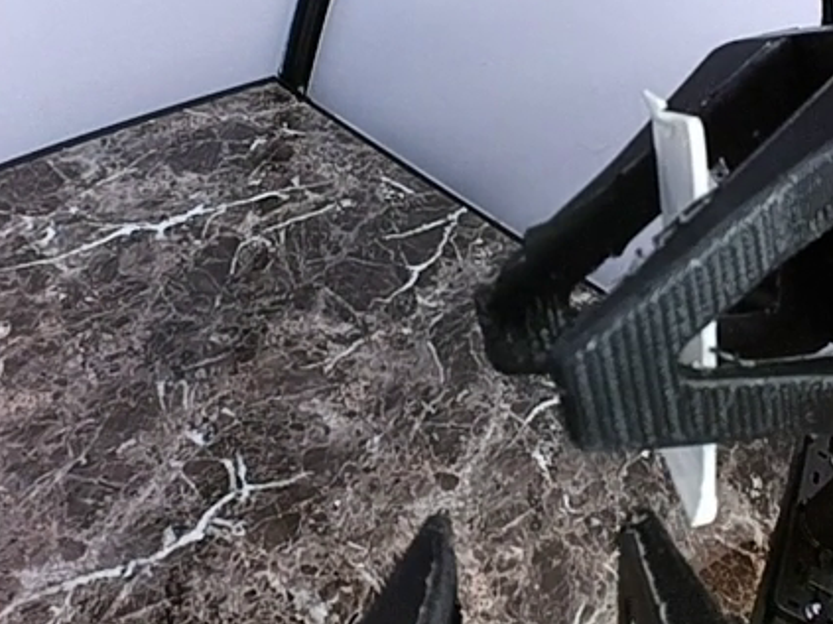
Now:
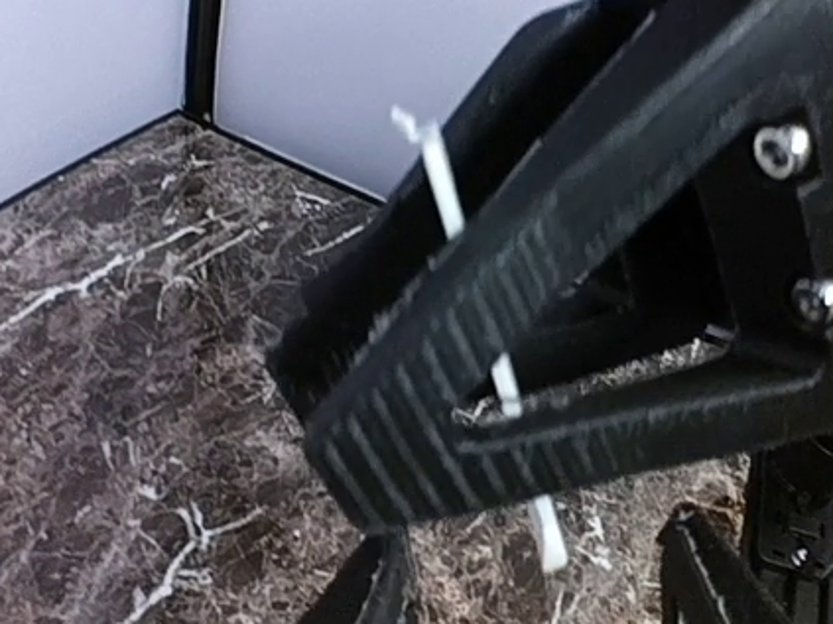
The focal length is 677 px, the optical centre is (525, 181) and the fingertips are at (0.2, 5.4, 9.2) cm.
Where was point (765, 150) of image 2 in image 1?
out of view
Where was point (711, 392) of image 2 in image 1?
out of view
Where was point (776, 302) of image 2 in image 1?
out of view
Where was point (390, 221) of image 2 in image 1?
[610, 189]
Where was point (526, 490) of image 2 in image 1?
[719, 433]
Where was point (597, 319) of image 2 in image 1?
[750, 315]
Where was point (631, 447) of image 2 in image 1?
[803, 408]
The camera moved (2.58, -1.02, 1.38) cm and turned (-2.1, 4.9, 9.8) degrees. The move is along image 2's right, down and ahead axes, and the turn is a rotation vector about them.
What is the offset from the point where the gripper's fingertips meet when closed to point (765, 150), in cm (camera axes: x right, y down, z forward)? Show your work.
Same point in image 1: out of view, so can't triangulate
Depth by eye ~ 7.7 cm
Right of the camera = (x - centre x) * depth / focal length = (765 - 525) * 7.7 / 677 = 2.7 cm
Down from the camera = (y - centre y) * depth / focal length = (150 - 181) * 7.7 / 677 = -0.4 cm
Offset = (right, down, depth) - fingertips = (2.7, -0.4, 7.7) - (0.2, 5.4, 9.2) = (2.5, -5.8, -1.5) cm
Between the fingers? no
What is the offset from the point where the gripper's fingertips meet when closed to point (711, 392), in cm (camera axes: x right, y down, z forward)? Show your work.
Same point in image 1: out of view, so can't triangulate
Depth by eye ~ 8.0 cm
Right of the camera ~ 2.3 cm
Down from the camera ~ 2.6 cm
Offset = (right, down, depth) - fingertips = (2.3, 2.6, 8.0) - (0.2, 5.4, 9.2) = (2.1, -2.8, -1.2) cm
Between the fingers? no
